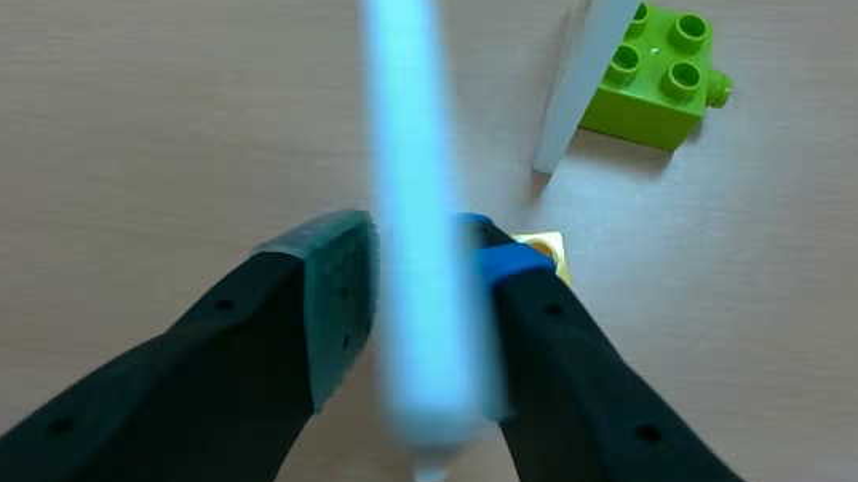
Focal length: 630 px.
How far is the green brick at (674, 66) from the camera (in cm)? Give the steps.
Physical size ≈ 3.8 cm
Opposite edges: (636, 142), (700, 17)
Apparent size = √((700 - 636)² + (142 - 17)²) = 140 px
Distance from the camera = focal length × physical size / apparent size = 630 × 3.8 / 140 = 17.1 cm
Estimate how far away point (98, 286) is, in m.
0.16
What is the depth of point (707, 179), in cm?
18.2
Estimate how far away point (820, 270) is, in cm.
17.4
